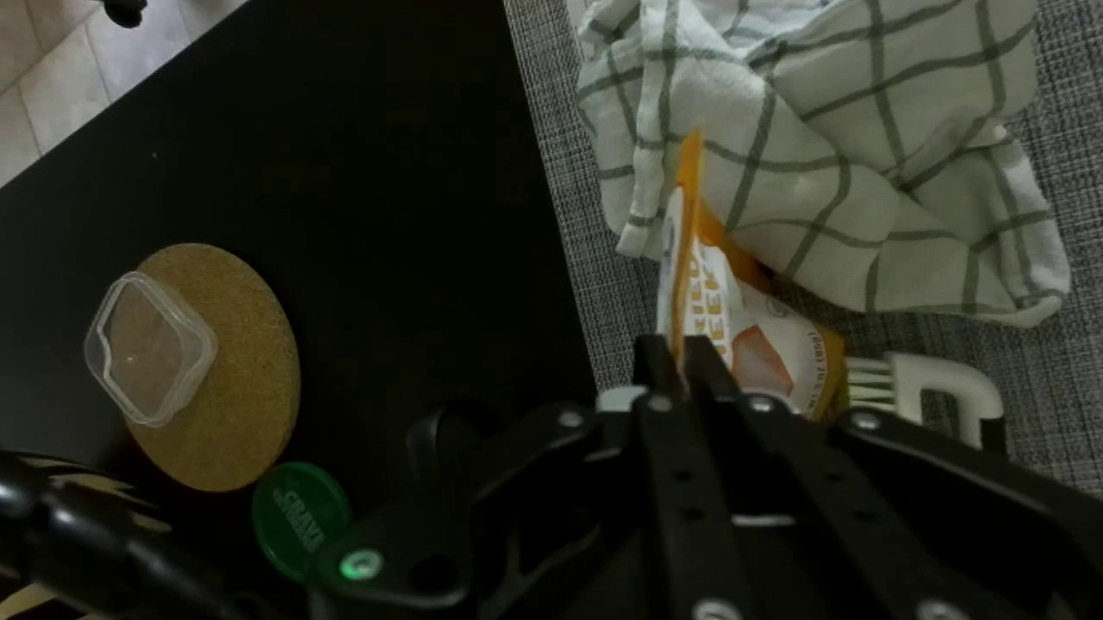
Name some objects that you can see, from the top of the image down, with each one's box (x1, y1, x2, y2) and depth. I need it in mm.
1. green checkered cloth: [577, 0, 1069, 326], 246 mm
2. gray woven placemat: [505, 0, 1103, 496], 279 mm
3. round cork trivet: [128, 244, 301, 492], 451 mm
4. clear plastic lid: [84, 271, 217, 427], 439 mm
5. white plastic brush: [846, 352, 1004, 449], 278 mm
6. green round lid: [252, 462, 352, 583], 446 mm

